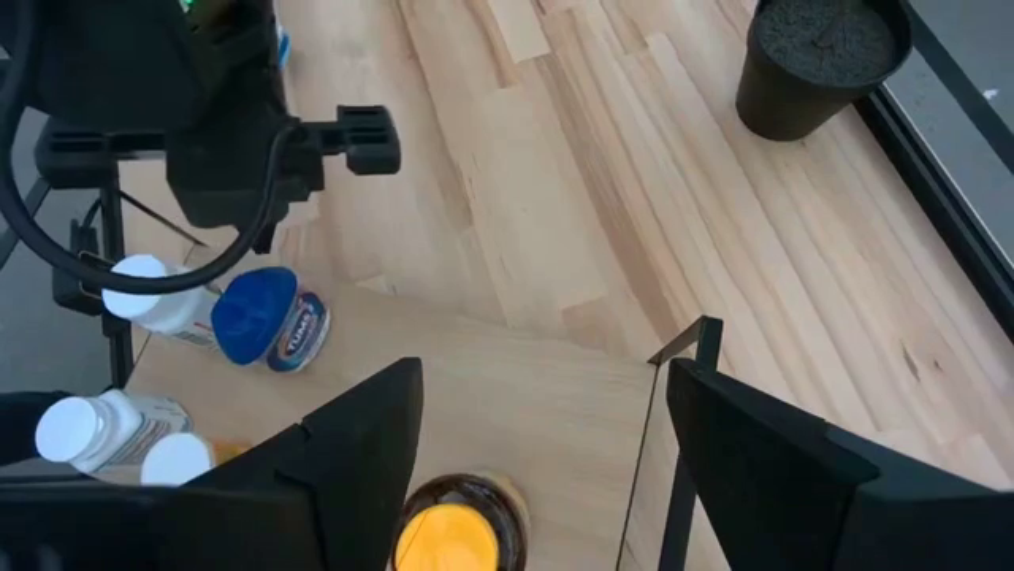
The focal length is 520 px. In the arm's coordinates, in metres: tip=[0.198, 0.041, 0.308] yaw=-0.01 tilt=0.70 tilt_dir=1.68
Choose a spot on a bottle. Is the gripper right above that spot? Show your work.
Bottle: pixel (100, 430)
Where the gripper would land: (554, 441)
Gap right in the picture ≈ -0.281 m
Gap up in the picture ≈ 0.000 m
Picture right, in the arm's axes = (cos(yaw), sin(yaw)) = (cos(-0.01), sin(-0.01)) = (1.000, -0.010)
Picture up, in the arm's axes = (-sin(yaw), cos(yaw)) = (0.010, 1.000)
Move = gap right · picture right + gap up · picture up = -0.281 · (1.000, -0.010) + 0.000 · (0.010, 1.000) = (-0.281, 0.003) m
Goal = tip + move = (0.198, 0.041) + (-0.281, 0.003) = (-0.083, 0.044) m
Length of the move = √((-0.281)² + 0.003²) = 0.281 m
Lined up (within 0.02 m)? 0.281 ≥ 0.02, so no
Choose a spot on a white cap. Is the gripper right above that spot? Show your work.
White cap: pixel (181, 457)
Where the gripper would land: (554, 441)
Gap right in the picture ≈ -0.232 m
Gap up in the picture ≈ -0.015 m
Picture right, in the arm's axes = (cos(yaw), sin(yaw)) = (cos(-0.01), sin(-0.01)) = (1.000, -0.010)
Picture up, in the arm's axes = (-sin(yaw), cos(yaw)) = (0.010, 1.000)
Move = gap right · picture right + gap up · picture up = -0.232 · (1.000, -0.010) + (-0.015) · (0.010, 1.000) = (-0.232, -0.013) m
Goal = tip + move = (0.198, 0.041) + (-0.232, -0.013) = (-0.034, 0.028) m
Length of the move = √((-0.232)² + (-0.013)²) = 0.232 m
Lined up (within 0.02 m)? 0.232 ≥ 0.02, so no
